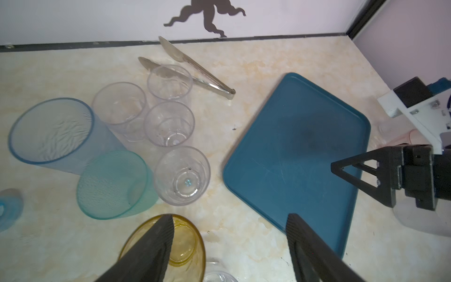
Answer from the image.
Prompt: If the photo were flipped horizontally, which side would the frosted tumbler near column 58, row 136 be on, right or left?
(A) left (B) right
Response: (B) right

Prompt: To keep the part of the dark teal tray near column 307, row 130 in the shot while discarding one half, left or right, which half goes?
(A) left (B) right
Response: (A) left

Prompt: If the frosted tumbler gets towed away from the middle of the image, which side goes first, left or right?
(A) left (B) right
Response: (A) left

Prompt: To set a sponge in the same half of the image as the part of the dark teal tray near column 307, row 130, should the robot put it in the right or left half?
(A) left (B) right
Response: (B) right

